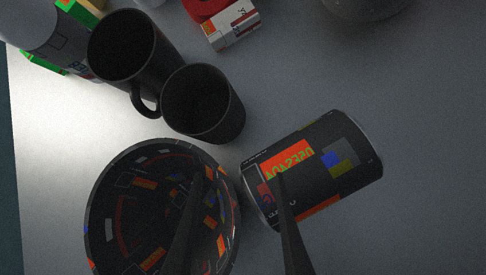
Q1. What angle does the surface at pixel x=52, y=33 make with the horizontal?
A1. About 89°

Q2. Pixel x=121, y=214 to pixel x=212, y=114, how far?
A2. About 148 mm

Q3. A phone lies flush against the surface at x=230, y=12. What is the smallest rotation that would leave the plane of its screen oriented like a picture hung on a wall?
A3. About 90°

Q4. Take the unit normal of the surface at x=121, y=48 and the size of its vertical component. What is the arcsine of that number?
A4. About 2°

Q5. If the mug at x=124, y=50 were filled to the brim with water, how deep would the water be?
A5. About 76 mm

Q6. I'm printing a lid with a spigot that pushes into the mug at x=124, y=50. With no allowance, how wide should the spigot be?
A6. About 77 mm

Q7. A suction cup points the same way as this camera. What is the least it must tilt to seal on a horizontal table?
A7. About 15°

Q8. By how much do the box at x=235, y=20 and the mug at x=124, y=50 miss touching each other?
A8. About 40 mm

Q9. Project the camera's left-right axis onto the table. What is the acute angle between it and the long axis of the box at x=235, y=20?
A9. About 28°

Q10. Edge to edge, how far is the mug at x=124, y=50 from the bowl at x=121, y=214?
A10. About 37 mm

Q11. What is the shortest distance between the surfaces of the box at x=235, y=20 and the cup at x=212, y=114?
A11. About 52 mm

